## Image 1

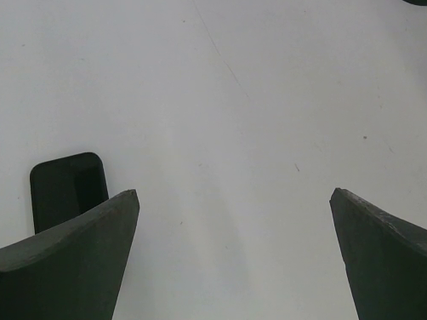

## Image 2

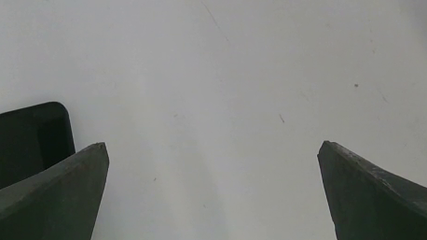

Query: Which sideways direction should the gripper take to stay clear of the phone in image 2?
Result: Right.
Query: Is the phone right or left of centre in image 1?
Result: Left.
